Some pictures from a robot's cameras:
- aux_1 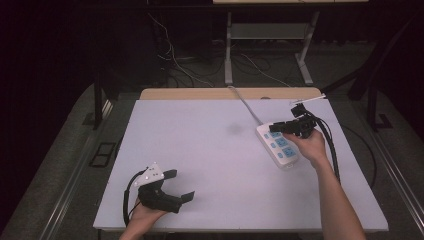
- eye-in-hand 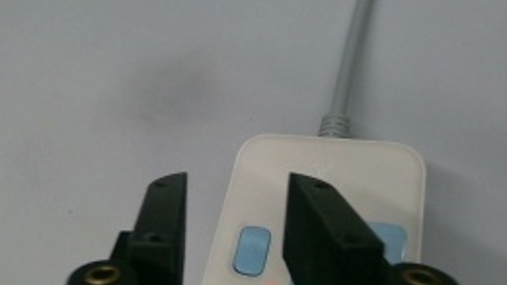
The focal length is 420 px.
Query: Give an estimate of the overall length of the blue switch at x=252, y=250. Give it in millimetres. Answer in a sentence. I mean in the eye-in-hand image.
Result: I'd put the blue switch at x=252, y=250 at 17 mm.
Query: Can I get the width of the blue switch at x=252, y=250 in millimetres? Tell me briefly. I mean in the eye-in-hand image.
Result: About 11 mm.
